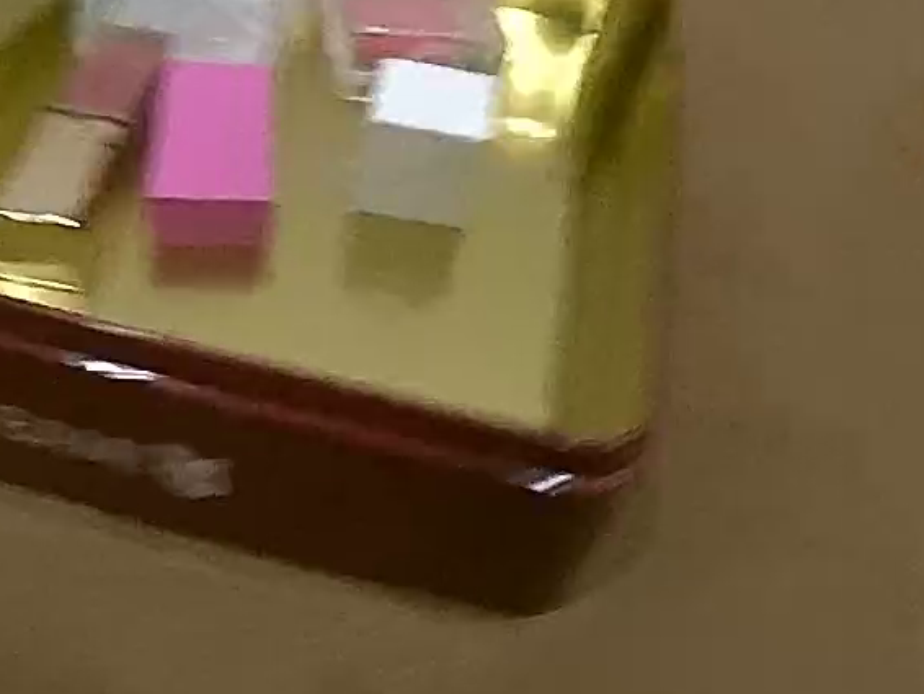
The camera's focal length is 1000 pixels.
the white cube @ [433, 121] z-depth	10 in
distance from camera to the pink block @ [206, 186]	9 in
